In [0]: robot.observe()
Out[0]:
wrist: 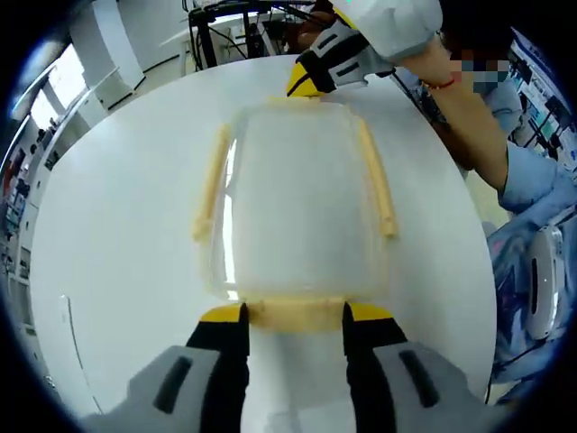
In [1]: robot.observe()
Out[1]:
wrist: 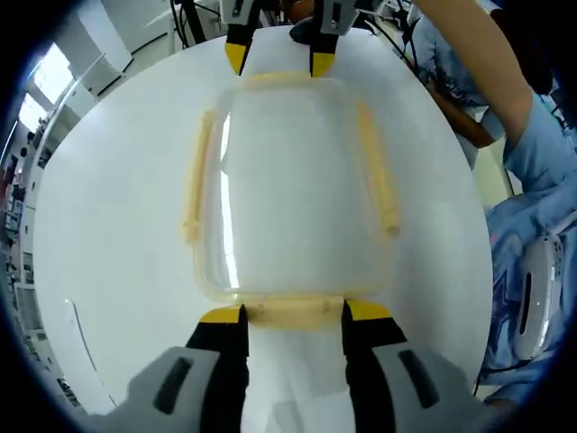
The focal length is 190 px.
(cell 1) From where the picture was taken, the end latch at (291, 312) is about eleven centimetres away.
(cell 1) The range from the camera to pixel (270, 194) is fourteen centimetres.
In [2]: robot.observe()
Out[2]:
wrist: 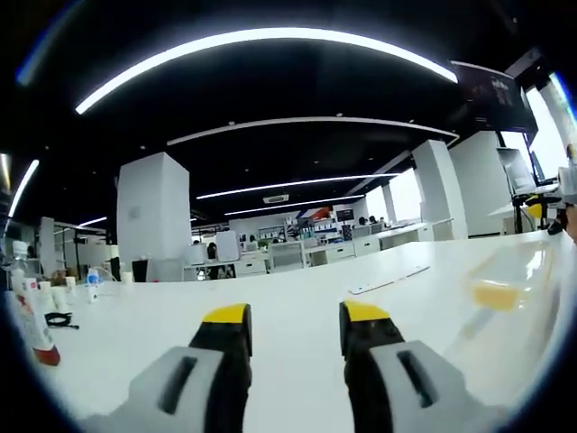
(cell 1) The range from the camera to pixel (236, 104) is sixteen centimetres.
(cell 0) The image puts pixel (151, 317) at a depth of eleven centimetres.
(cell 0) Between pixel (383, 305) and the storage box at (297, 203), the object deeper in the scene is the storage box at (297, 203).
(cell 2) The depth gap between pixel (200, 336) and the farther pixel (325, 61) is one hundred sixty-five centimetres.
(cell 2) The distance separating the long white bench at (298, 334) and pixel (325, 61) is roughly two hundred fifty-two centimetres.
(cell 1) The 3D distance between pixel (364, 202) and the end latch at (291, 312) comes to nine centimetres.
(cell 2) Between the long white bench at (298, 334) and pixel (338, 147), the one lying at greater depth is pixel (338, 147).
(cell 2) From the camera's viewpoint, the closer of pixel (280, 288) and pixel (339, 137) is pixel (280, 288).
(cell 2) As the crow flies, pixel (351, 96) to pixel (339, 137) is one hundred nine centimetres.
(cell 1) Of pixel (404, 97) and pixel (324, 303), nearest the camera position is pixel (324, 303).
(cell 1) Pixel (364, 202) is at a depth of thirteen centimetres.
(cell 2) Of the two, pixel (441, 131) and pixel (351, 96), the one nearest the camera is pixel (351, 96).
